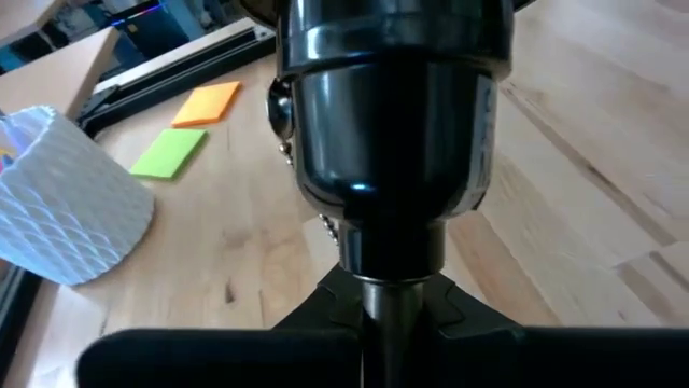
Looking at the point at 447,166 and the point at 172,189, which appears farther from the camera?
the point at 172,189

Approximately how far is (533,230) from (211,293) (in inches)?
9.70

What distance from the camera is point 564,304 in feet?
0.67

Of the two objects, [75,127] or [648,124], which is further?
[75,127]

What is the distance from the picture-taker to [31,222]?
26.2 cm

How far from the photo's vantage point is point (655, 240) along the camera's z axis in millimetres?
211

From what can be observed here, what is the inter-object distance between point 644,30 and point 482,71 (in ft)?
1.27

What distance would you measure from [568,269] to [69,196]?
1.202 feet

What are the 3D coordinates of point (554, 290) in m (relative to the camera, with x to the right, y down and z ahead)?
(0.126, 0.057, 0.210)

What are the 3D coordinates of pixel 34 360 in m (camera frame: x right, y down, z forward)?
(-0.260, 0.136, 0.289)

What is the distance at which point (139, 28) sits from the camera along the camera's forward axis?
1.96 meters

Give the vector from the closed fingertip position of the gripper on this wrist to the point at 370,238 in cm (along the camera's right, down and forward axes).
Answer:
(-0.6, -1.1, -4.4)

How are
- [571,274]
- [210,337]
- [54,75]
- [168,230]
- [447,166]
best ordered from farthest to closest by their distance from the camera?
[54,75] > [168,230] > [571,274] > [447,166] > [210,337]

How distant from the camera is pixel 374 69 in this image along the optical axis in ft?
0.19

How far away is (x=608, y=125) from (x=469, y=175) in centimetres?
28.1

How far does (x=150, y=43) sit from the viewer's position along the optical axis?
6.685 feet

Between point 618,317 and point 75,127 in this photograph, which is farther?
point 75,127

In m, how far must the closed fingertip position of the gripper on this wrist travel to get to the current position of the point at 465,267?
0.15

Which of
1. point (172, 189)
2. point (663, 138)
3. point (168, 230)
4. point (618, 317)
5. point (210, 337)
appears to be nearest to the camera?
point (210, 337)

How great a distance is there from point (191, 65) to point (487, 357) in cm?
59.4

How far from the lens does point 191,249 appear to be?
31.5 cm

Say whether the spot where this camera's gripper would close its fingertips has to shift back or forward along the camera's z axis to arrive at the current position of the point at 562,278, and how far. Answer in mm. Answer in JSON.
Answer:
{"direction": "forward", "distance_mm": 103}

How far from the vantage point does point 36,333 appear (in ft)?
1.00

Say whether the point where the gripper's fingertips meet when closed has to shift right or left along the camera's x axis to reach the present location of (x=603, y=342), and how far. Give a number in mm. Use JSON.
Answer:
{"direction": "right", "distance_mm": 16}

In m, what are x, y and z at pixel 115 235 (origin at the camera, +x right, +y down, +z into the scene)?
(-0.208, 0.035, 0.311)

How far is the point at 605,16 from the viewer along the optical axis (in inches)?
13.77

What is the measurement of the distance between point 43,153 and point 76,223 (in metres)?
0.06
